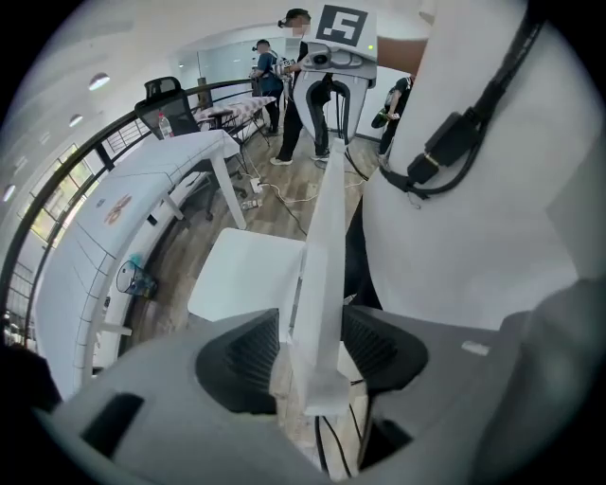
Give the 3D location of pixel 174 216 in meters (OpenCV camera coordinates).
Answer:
(-1.281, -0.238, 1.088)

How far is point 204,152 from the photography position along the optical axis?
0.47 meters

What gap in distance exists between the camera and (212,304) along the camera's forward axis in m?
0.36

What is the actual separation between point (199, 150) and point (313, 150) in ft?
6.55

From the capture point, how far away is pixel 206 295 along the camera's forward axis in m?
0.37

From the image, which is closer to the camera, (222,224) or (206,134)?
(206,134)

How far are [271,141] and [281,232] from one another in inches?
76.29

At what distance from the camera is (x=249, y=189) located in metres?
1.40

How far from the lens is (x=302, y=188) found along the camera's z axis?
4.882 ft

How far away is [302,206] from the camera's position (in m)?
1.33

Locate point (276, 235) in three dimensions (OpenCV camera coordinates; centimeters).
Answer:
(-24.0, -4.5, 113.7)

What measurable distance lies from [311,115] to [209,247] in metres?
1.18

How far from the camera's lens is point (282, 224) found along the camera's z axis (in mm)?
1197

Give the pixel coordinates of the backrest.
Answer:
[322,237]

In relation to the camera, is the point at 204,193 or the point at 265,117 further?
the point at 265,117

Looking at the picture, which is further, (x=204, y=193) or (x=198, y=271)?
(x=204, y=193)

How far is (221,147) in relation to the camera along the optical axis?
58.1 cm

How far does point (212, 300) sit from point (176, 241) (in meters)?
1.10
